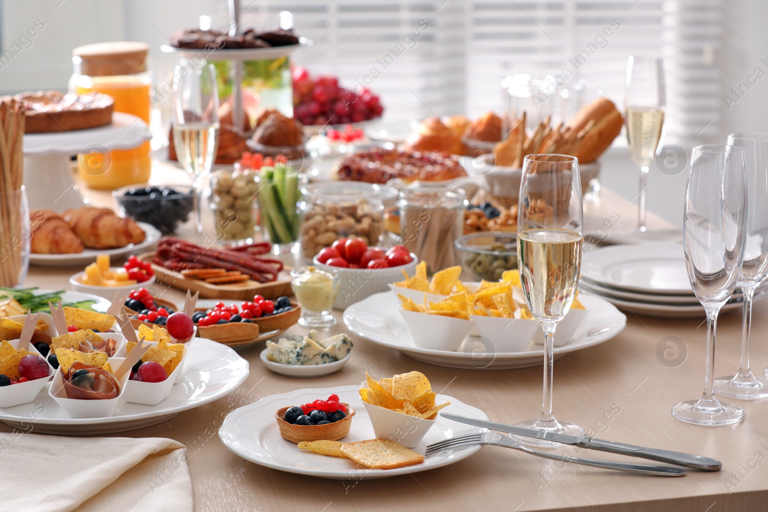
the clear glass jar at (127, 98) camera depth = 1884 mm.
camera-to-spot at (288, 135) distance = 1743 mm.
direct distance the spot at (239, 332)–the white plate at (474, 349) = 216 mm.
